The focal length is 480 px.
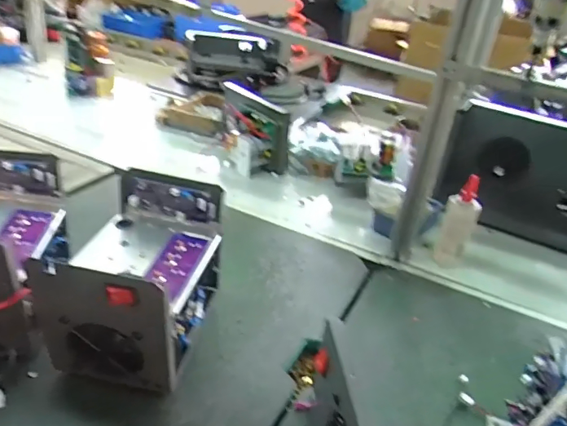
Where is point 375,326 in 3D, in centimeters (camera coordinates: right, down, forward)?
(14.2, 17.3, 73.9)

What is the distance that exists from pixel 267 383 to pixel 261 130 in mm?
658

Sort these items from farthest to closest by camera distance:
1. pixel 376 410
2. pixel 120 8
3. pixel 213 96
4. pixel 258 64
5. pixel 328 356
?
1. pixel 120 8
2. pixel 258 64
3. pixel 213 96
4. pixel 376 410
5. pixel 328 356

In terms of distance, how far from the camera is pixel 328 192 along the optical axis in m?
1.130

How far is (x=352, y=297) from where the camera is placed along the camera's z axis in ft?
2.589

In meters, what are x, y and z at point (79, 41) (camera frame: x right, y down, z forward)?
(-0.584, -0.491, 1.382)

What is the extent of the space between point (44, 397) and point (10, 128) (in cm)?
80.0

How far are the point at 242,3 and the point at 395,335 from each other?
2.047 meters

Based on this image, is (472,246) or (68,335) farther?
(472,246)

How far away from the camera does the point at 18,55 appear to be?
1666 mm

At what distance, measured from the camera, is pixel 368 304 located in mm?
771

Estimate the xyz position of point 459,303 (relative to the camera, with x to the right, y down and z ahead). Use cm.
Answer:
(29.0, 14.9, 79.4)

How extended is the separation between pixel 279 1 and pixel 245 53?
0.768 metres

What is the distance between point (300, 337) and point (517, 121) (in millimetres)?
647

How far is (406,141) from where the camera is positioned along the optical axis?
3.451ft

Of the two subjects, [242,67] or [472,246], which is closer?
[472,246]

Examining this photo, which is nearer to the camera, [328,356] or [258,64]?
[328,356]

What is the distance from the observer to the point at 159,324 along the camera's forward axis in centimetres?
49.9

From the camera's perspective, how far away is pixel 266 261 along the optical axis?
0.854m

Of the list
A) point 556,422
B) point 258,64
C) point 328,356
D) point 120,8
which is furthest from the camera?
point 120,8

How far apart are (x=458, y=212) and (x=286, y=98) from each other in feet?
3.279

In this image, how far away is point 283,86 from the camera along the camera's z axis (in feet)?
5.675

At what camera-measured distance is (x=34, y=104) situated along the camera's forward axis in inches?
61.33
